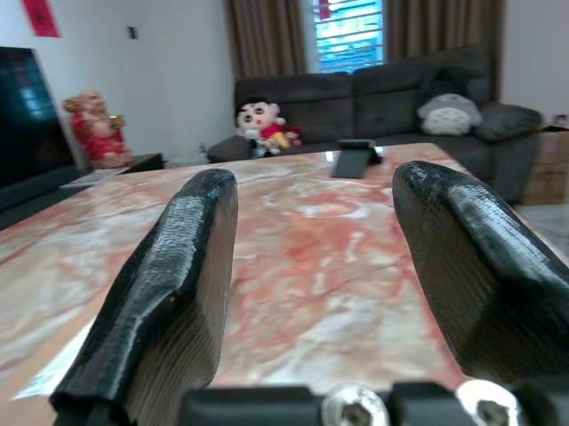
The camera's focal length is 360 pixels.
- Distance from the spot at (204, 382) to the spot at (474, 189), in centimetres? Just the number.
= 6.5
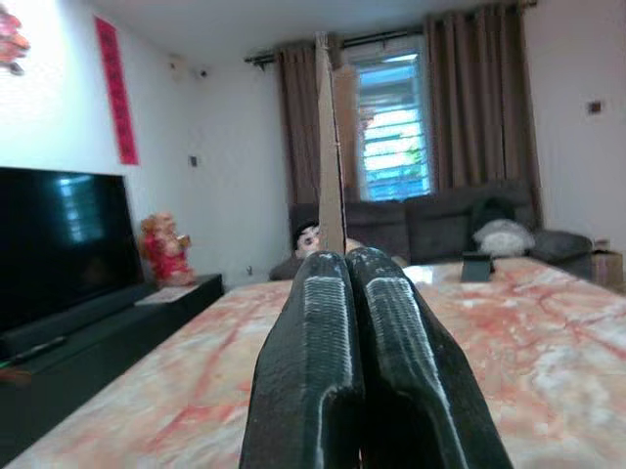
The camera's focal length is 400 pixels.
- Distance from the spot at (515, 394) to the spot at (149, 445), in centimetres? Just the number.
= 40.2
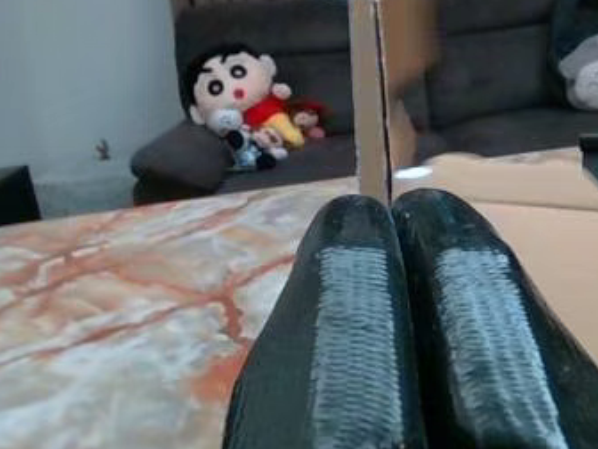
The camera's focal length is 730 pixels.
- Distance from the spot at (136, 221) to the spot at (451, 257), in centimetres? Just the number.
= 75.7
